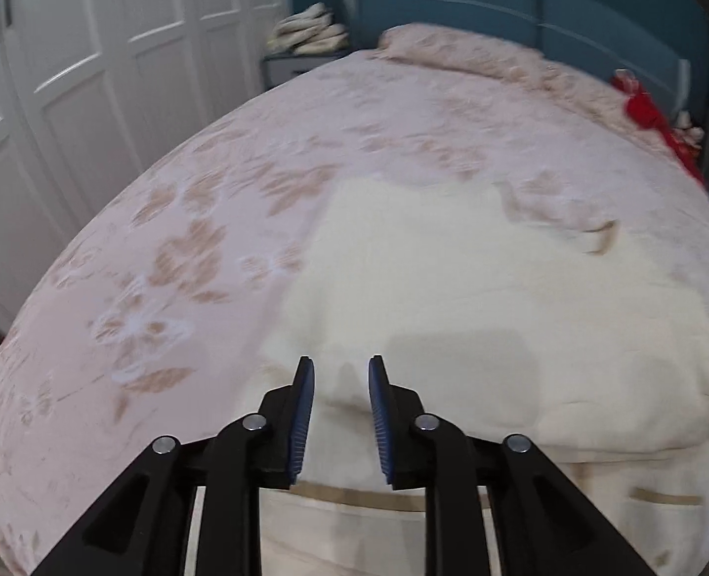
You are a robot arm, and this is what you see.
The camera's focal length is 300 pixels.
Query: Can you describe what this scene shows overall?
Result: A bedroom is seen from behind a black two-fingered gripper, which points at a cream-coloured garment laid out on a bed. The bed has a pale pink bedspread with a brownish floral pattern and a blue headboard. White panelled doors stand on the left, and a small bedside table with folded cloth on it is near the head of the bed.
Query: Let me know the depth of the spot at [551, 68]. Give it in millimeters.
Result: 773
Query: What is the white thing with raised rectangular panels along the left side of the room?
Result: Panelled doors, likely a wardrobe
